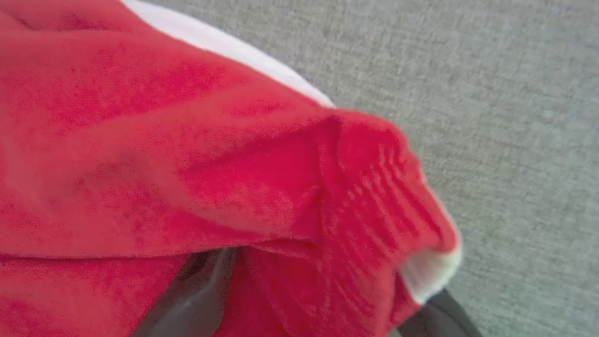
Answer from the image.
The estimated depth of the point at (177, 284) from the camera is 8.4 cm.
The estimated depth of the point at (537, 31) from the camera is 9.2 cm.
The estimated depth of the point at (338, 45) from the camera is 9.9 cm.
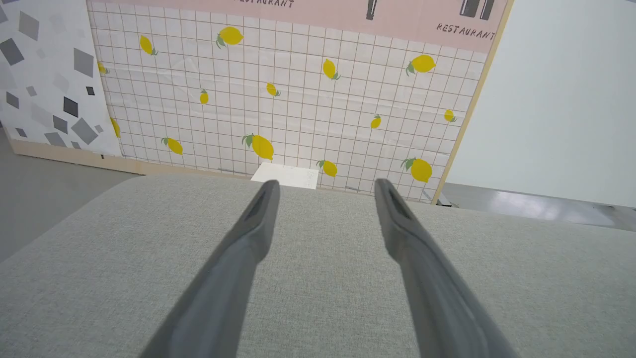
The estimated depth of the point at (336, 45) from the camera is 72.8 cm.
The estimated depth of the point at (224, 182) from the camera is 40.3 cm.
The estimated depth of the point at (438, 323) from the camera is 6.1 cm.
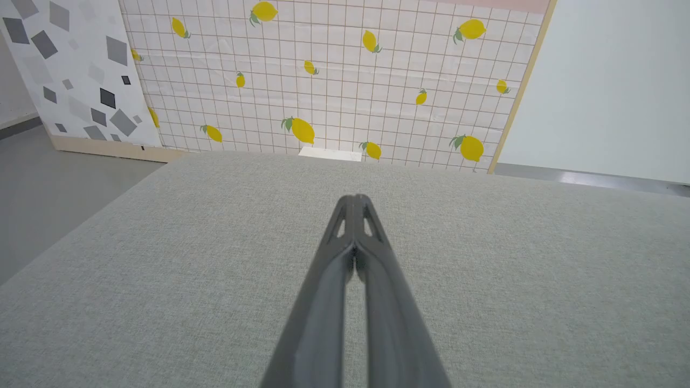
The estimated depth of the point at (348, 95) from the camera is 85.6 cm.
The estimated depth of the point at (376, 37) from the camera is 75.9 cm.
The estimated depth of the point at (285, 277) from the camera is 23.0 cm.
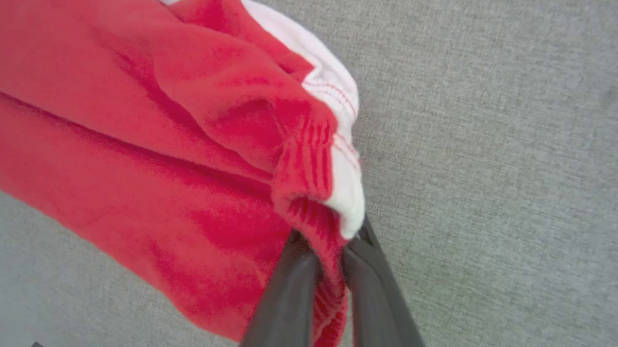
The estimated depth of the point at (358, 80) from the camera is 13.4 cm.
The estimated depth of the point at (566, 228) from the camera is 10.9 cm.
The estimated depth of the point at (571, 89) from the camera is 11.1 cm.
